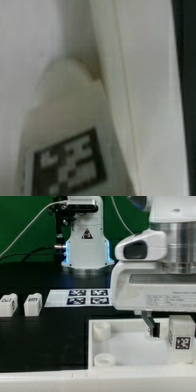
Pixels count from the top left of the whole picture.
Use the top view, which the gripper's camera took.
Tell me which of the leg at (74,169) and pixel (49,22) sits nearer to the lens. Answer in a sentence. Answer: The leg at (74,169) is nearer.
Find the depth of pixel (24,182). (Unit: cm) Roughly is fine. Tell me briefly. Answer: Roughly 8 cm.
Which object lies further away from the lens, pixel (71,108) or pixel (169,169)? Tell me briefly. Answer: Farther: pixel (169,169)
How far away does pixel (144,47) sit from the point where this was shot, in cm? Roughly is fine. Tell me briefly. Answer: 11 cm or so.
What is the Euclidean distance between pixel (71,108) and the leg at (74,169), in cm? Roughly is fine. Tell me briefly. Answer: roughly 2 cm
